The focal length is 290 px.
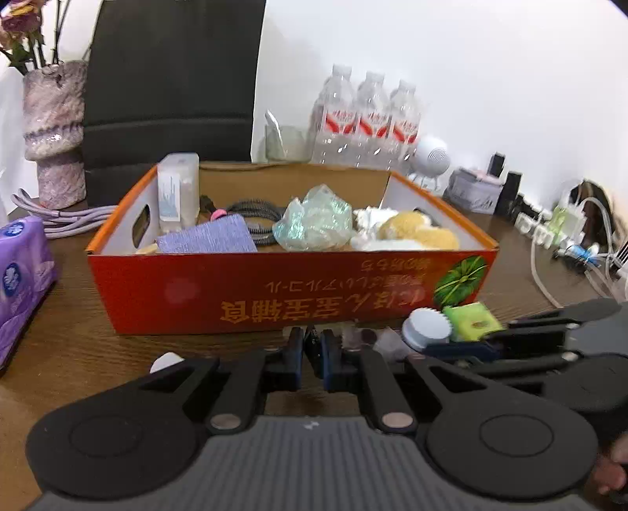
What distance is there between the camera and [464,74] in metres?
0.462

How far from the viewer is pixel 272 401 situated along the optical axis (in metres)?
0.164

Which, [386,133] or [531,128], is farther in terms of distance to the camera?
[531,128]

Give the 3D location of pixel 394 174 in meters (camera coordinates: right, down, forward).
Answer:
(0.117, -0.128, 0.398)

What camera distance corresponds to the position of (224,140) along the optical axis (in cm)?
35.8

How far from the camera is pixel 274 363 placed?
9.7 cm

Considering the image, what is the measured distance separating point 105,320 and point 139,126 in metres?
0.270

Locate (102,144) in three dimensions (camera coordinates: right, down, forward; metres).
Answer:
(-0.292, -0.165, 0.305)

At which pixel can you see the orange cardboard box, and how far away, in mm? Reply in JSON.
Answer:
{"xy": [274, 291], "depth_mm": 187}

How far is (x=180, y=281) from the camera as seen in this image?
16.5 cm

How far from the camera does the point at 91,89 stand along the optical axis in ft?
0.849

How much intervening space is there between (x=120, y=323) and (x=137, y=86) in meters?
0.313

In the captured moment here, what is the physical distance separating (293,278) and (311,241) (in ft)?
0.344

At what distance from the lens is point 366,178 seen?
1.321ft

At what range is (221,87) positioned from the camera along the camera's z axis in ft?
1.048

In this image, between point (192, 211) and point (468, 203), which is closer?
point (192, 211)

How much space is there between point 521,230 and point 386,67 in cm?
43.1

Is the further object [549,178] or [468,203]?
[549,178]
